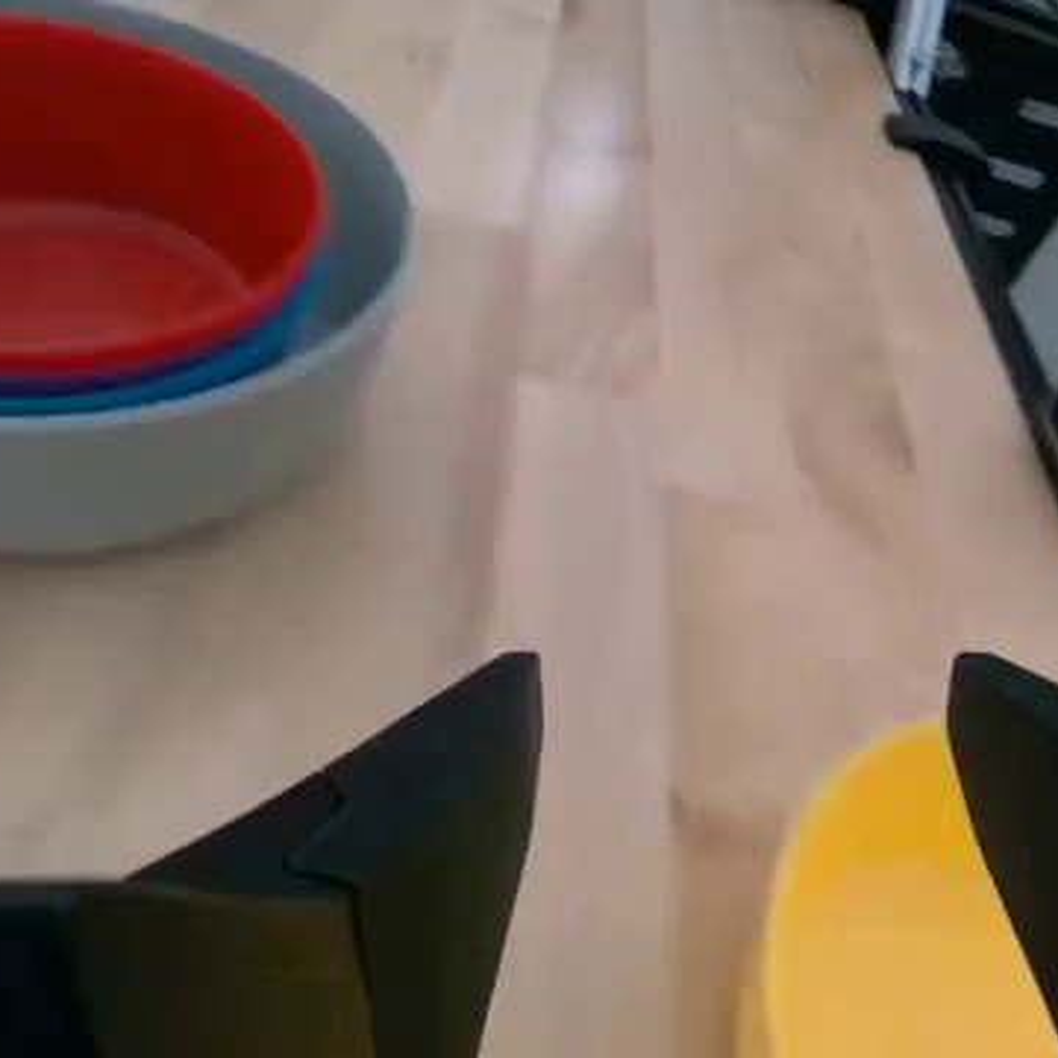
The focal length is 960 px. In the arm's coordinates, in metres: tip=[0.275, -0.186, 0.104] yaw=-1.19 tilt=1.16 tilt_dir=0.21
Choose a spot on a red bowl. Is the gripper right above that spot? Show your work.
Red bowl: at (13, 218)
Where the gripper would land: (519, 1019)
Gap right in the image: about -0.157 m
Gap up in the image: about 0.162 m
Image right, in the arm's axes = (cos(yaw), sin(yaw)) = (cos(-1.19), sin(-1.19)) = (0.372, -0.928)
Image up, in the arm's axes = (-sin(yaw), cos(yaw)) = (0.928, 0.372)
Move = gap right * image right + gap up * image up = -0.157 * (0.372, -0.928) + 0.162 * (0.928, 0.372) = (0.092, 0.206) m
New position = tip + move = (0.275, -0.186) + (0.092, 0.206) = (0.367, 0.020) m
Distance to move = sqrt(0.092^2 + 0.206^2) = 0.226 m
Lined up (within 0.02 m)? 0.226 >= 0.02, so no
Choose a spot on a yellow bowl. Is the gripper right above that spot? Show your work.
Yellow bowl: at (897, 900)
Where the gripper would land: (519, 1019)
Gap right in the image: about 0.087 m
Gap up in the image: about 0.033 m
Image right, in the arm's axes = (cos(yaw), sin(yaw)) = (cos(-1.19), sin(-1.19)) = (0.372, -0.928)
Image up, in the arm's axes = (-sin(yaw), cos(yaw)) = (0.928, 0.372)
Move = gap right * image right + gap up * image up = 0.087 * (0.372, -0.928) + 0.033 * (0.928, 0.372) = (0.063, -0.068) m
New position = tip + move = (0.275, -0.186) + (0.063, -0.068) = (0.338, -0.254) m
Distance to move = sqrt(0.063^2 + (-0.068)^2) = 0.093 m
Lined up (within 0.02 m)? 0.093 >= 0.02, so no
